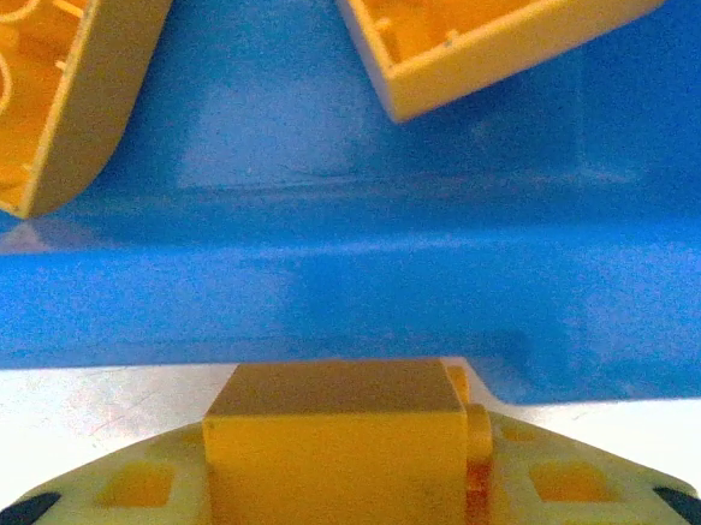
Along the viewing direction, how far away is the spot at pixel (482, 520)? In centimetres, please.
7.2
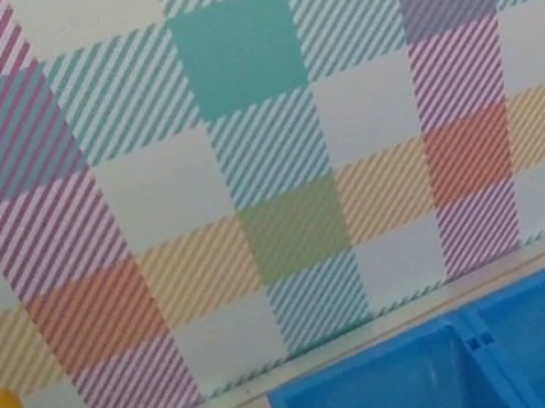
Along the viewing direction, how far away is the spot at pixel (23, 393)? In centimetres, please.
64.4
